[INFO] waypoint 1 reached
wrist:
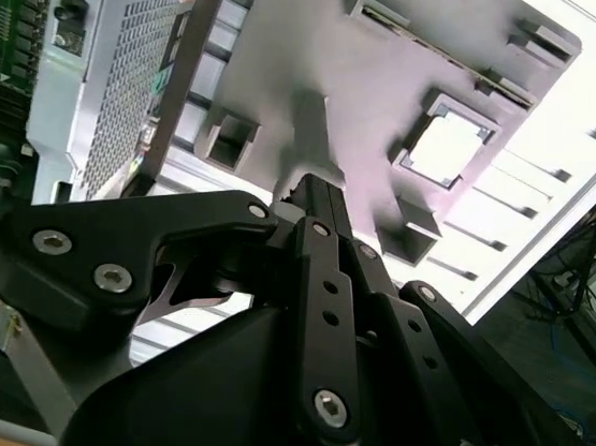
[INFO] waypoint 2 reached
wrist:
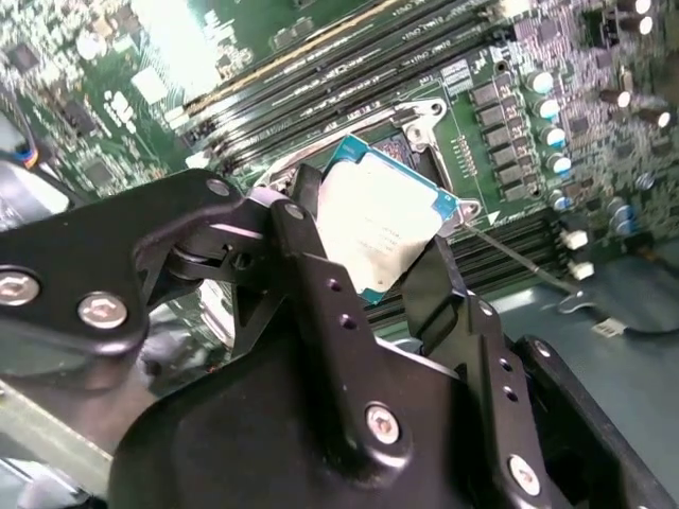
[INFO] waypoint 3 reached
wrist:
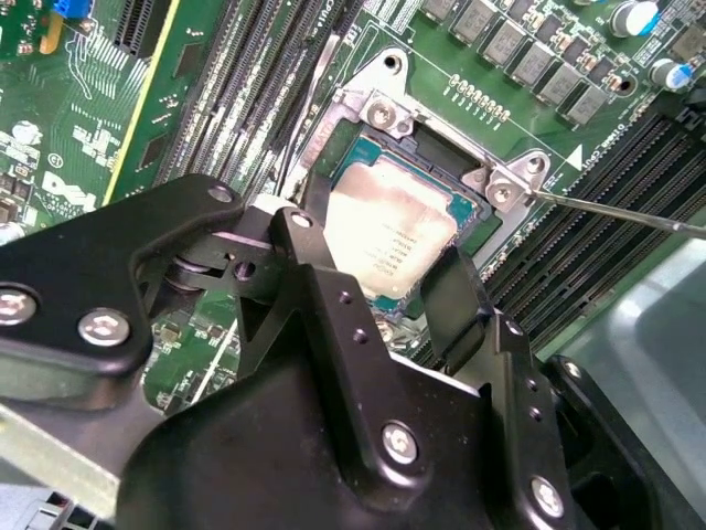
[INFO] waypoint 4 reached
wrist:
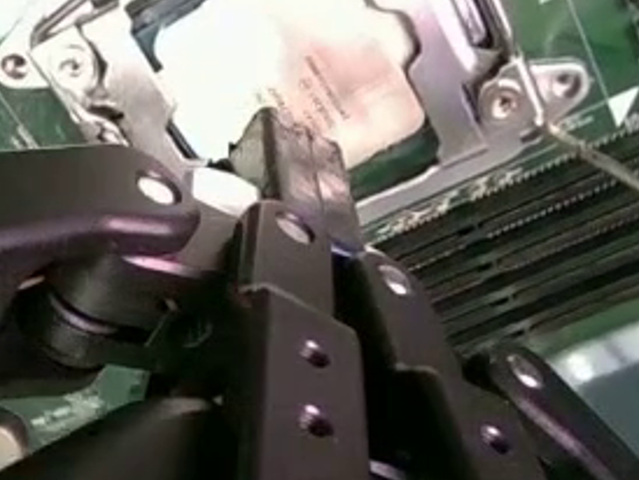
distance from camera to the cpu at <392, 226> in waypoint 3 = 145 mm
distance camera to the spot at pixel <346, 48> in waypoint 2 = 180 mm
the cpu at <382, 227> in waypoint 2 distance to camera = 144 mm
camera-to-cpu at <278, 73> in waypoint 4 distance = 175 mm
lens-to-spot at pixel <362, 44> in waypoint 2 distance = 180 mm
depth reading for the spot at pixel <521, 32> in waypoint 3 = 118 mm
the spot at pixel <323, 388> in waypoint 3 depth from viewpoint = 70 mm
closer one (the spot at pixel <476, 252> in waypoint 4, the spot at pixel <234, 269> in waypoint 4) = The spot at pixel <234, 269> in waypoint 4
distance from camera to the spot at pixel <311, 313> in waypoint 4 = 100 mm
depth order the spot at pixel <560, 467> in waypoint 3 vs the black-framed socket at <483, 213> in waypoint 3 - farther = The black-framed socket at <483, 213> in waypoint 3
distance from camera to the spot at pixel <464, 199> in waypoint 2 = 216 mm
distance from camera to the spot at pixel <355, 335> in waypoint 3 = 77 mm
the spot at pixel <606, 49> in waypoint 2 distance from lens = 170 mm
